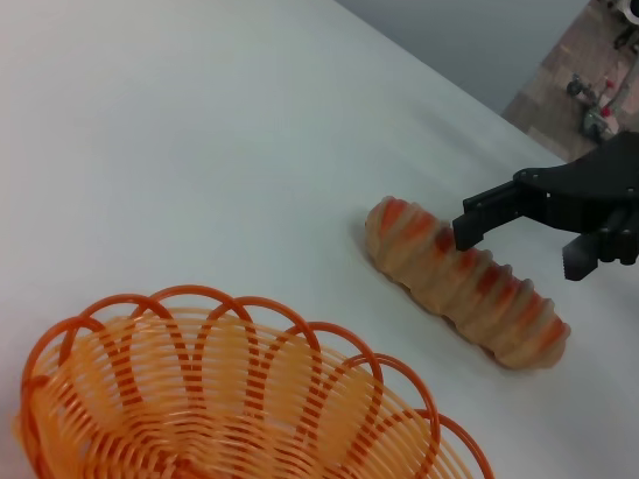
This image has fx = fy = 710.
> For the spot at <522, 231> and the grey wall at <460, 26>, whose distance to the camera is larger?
the grey wall at <460, 26>
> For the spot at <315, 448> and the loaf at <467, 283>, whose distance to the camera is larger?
the loaf at <467, 283>
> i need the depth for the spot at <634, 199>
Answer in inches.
13.9 in
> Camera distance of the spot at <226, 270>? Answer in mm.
364 mm
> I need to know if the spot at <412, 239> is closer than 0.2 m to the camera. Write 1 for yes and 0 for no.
0
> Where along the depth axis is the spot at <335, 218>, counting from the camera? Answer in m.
0.454 m
